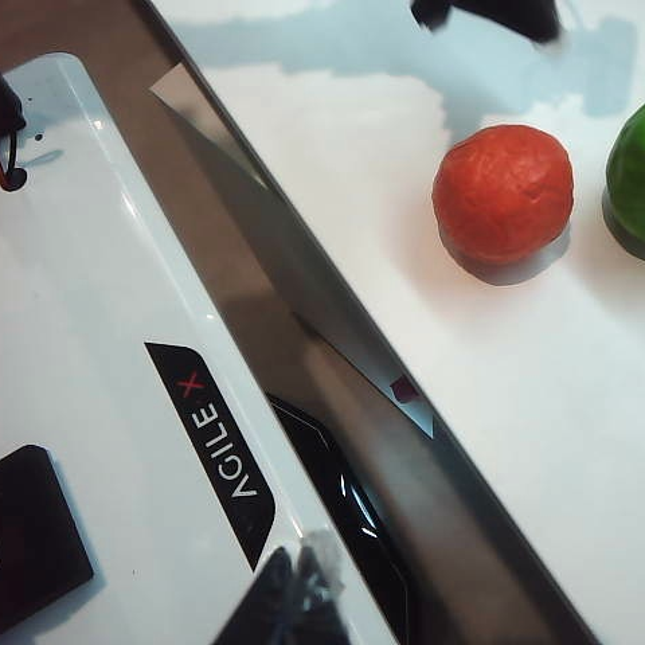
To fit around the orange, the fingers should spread 6.9 centimeters.
